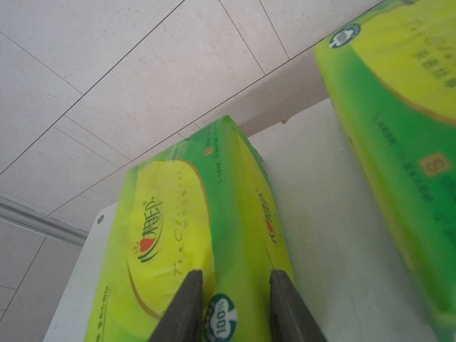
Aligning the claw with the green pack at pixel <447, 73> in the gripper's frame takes 7.2 centimetres to the right and 7.4 centimetres up.
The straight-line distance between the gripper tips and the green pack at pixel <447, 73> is 10.5 centimetres.
